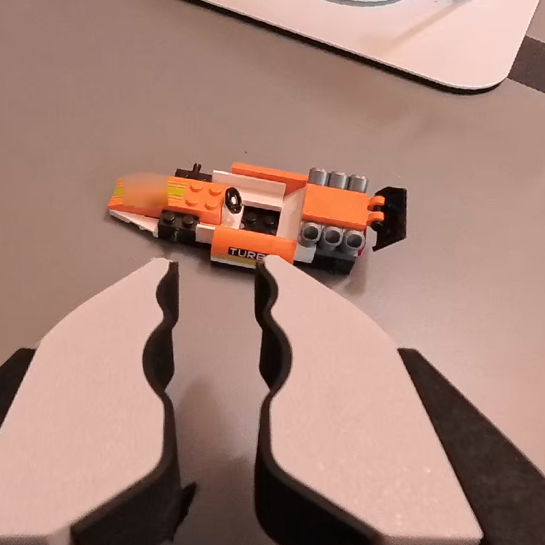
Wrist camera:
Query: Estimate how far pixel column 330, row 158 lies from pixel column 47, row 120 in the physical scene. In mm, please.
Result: That's roughly 141 mm.
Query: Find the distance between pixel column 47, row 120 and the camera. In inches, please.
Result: About 9.4 in.
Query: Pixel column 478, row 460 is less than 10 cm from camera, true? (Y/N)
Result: Y
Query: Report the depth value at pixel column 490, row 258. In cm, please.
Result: The depth is 22.3 cm.
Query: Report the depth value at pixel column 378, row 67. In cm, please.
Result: I'd estimate 29.2 cm.
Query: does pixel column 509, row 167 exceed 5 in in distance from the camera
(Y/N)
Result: Y
